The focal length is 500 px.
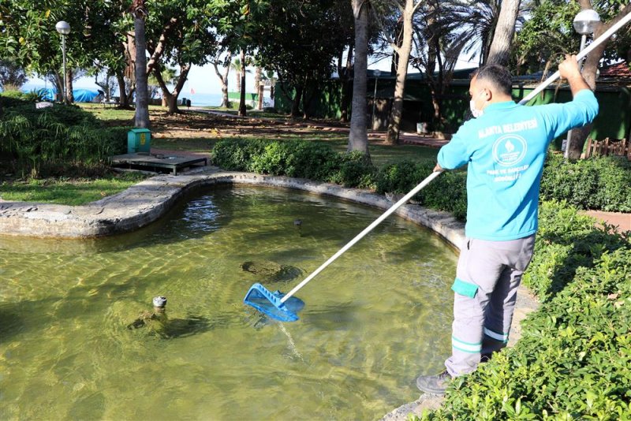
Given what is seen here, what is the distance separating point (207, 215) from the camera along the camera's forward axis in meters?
8.91

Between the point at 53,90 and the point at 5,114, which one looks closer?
the point at 5,114

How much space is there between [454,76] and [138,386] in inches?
1015

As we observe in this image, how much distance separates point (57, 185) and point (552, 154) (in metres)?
10.00

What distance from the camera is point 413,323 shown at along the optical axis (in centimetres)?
504

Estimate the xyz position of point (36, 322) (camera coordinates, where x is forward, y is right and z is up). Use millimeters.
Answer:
(4715, -2648, -1068)

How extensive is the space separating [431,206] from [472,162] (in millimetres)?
6158

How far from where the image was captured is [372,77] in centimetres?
2798

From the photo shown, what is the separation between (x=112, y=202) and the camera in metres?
8.23

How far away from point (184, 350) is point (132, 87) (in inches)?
1203

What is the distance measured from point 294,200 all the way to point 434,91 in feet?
55.1

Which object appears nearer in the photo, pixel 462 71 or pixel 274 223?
pixel 274 223

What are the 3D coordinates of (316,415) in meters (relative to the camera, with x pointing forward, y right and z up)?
(3.56, 0.01, -1.48)

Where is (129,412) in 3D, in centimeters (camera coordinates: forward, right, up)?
(352, -132, -143)

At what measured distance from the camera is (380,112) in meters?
28.3

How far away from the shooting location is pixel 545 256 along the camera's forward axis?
5.00 meters

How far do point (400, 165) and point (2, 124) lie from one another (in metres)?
7.83

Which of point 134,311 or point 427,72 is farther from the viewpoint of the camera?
point 427,72

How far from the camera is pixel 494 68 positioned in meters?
3.21

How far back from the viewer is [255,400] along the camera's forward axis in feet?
12.2

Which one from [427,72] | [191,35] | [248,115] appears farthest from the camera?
[248,115]

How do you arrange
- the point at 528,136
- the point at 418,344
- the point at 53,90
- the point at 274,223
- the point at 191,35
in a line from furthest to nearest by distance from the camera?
the point at 53,90, the point at 191,35, the point at 274,223, the point at 418,344, the point at 528,136

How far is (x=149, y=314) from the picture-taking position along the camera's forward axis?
4.93 m
